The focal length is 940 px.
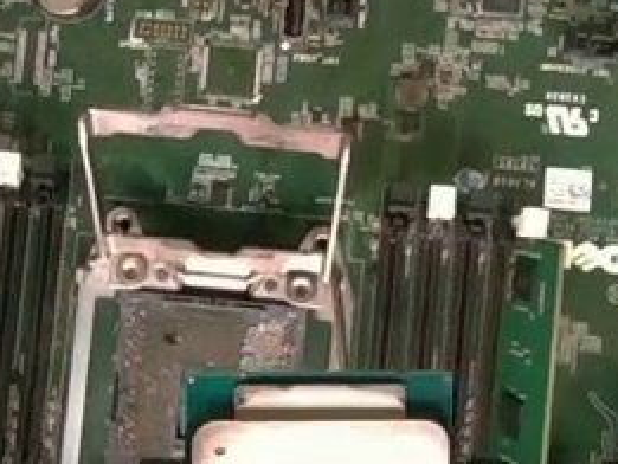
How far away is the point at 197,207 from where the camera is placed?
0.262 m

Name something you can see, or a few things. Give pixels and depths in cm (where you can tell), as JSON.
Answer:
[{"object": "socket", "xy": [162, 358], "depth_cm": 26.0}, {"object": "cover", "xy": [221, 126]}]

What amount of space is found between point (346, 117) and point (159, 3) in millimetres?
62

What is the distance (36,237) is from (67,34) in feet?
0.189

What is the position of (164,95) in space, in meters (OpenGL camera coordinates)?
(-0.041, 0.038, -0.261)

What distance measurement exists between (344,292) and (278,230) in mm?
25

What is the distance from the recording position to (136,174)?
0.261 m

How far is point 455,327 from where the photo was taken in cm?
26.0

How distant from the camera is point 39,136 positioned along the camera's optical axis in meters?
0.260

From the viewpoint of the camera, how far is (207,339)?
0.259 m

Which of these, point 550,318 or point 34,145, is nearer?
point 550,318

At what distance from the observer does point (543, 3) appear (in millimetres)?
262

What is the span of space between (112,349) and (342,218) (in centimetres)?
7.3

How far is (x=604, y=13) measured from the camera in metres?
0.263

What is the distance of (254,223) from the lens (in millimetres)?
262

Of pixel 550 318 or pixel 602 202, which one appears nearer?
pixel 550 318

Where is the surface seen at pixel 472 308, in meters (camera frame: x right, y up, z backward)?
(0.044, -0.020, -0.260)
